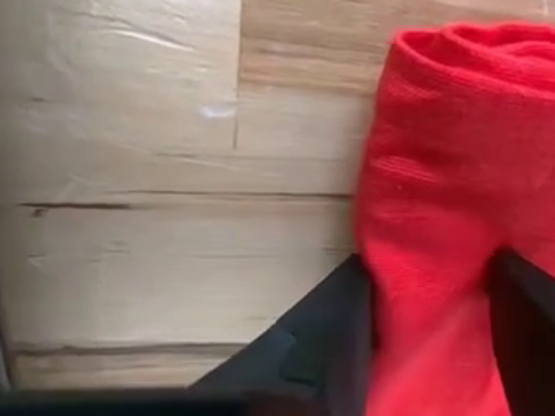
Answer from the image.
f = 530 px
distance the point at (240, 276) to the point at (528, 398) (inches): 2.4
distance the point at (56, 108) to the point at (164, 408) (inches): 2.8
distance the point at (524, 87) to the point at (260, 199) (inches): 2.1
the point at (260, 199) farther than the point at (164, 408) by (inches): 2.7
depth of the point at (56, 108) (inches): 3.7
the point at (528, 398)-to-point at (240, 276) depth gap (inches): 1.5
